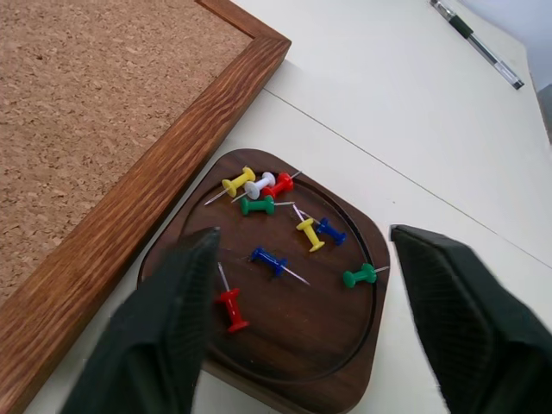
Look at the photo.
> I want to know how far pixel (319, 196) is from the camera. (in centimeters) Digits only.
17
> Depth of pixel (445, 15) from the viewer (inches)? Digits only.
16
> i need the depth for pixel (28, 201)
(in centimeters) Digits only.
11
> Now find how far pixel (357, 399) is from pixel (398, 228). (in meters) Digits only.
0.07
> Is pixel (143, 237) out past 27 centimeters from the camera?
No
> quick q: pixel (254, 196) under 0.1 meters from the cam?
No
